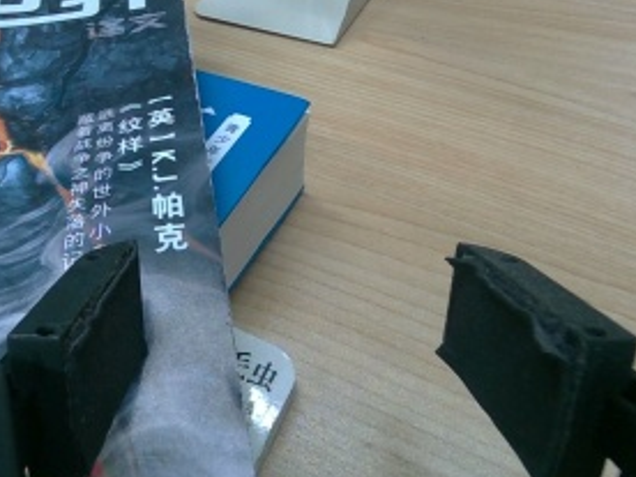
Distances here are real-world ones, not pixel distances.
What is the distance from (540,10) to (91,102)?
0.748 feet

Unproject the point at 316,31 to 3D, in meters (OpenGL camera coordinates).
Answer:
(-0.001, 0.104, -0.253)

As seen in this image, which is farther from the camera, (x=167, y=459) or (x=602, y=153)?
(x=602, y=153)

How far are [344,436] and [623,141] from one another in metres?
0.162

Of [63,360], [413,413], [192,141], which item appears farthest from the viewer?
[413,413]

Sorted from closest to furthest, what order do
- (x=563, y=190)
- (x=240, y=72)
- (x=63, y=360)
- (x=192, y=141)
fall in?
(x=63, y=360)
(x=192, y=141)
(x=563, y=190)
(x=240, y=72)

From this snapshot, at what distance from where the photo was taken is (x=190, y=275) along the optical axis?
96mm

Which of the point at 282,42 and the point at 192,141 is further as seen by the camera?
the point at 282,42

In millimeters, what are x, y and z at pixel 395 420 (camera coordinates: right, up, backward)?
(22, -53, -149)

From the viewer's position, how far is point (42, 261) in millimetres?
96

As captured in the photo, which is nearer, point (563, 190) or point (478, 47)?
point (563, 190)

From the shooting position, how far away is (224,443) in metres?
0.078

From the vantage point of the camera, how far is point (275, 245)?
0.184 m

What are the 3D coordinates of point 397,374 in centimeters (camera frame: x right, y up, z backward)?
(2.4, -4.2, -15.7)

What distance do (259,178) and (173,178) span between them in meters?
0.035

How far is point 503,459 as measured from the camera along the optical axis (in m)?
0.145

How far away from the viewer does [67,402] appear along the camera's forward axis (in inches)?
2.41

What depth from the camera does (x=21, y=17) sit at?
16.7cm

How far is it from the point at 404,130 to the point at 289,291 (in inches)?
3.56

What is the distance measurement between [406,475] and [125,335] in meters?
0.097

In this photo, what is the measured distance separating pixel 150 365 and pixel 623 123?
0.215m

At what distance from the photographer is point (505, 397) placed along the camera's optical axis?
81 mm

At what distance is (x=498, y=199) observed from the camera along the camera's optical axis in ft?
0.647
